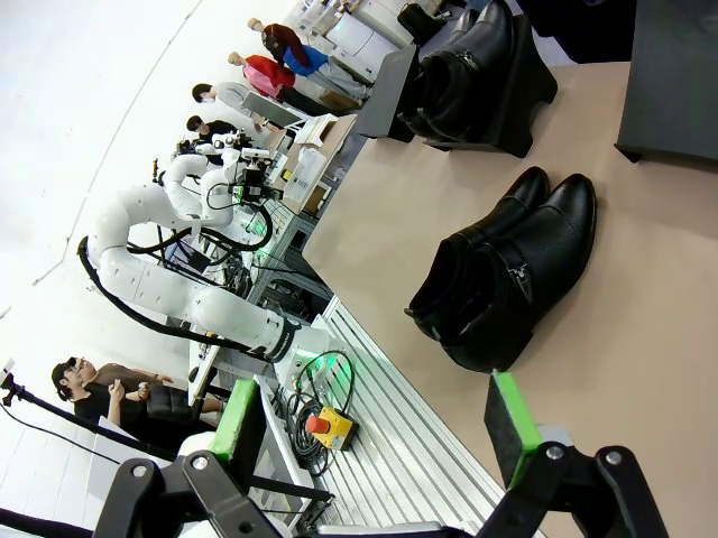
The wall at (67, 67) is farther from the camera than the point at (274, 447) by 168.1 centimeters.
Measured from the camera, the point at (581, 358) is 37.9 centimeters away.
The point at (277, 330) lies at roughly 102.3 centimeters from the camera.
